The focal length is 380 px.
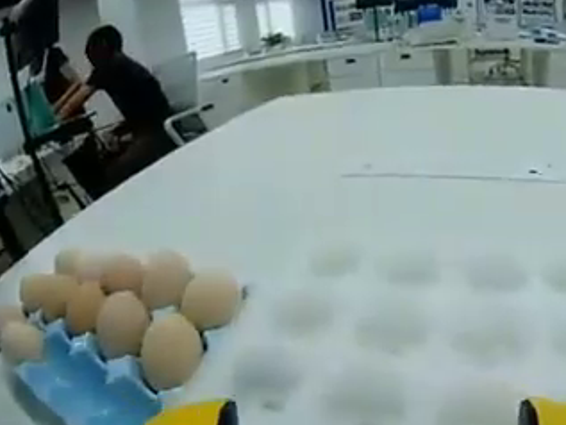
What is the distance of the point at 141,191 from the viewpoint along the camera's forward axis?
0.616 meters

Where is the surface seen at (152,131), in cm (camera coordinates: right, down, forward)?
(-71.0, -42.5, 190.0)

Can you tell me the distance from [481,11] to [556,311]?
649.7 centimetres

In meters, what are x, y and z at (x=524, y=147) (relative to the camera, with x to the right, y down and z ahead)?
(0.322, -0.094, 0.431)

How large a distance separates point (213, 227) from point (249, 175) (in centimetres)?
14.7

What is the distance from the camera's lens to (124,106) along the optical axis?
1.761 meters

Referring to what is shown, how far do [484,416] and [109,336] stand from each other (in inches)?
8.45

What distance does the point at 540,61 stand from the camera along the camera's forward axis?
1.967 m

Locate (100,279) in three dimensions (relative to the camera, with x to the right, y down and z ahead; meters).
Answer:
(-0.150, 0.050, 0.277)

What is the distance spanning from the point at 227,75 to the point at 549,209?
3198 millimetres

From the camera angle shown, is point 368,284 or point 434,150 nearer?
point 368,284

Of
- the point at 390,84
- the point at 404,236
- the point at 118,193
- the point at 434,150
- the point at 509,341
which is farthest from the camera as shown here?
the point at 390,84

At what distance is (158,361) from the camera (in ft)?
0.632

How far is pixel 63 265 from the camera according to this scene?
1.058ft

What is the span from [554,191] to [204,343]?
0.355m

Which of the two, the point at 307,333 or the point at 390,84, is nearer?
the point at 307,333

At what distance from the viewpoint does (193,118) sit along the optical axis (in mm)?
2063

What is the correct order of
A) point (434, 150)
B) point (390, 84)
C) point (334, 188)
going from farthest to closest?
point (390, 84) > point (434, 150) > point (334, 188)

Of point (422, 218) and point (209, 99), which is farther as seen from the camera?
point (209, 99)

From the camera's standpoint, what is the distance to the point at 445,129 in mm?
557

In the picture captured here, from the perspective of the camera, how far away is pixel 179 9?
13.753 feet

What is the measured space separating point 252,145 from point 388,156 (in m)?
0.294

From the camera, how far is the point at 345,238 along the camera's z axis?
1.097 feet
